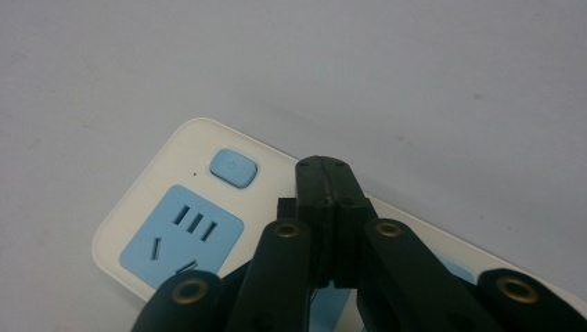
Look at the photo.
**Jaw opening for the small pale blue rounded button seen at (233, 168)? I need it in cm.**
Approximately 1.2 cm.

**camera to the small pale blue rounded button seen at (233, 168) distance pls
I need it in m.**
It's about 0.116 m away.

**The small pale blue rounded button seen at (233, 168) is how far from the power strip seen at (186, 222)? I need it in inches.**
It's about 1.0 in.

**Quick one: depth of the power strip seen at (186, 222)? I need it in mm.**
110 mm, roughly.

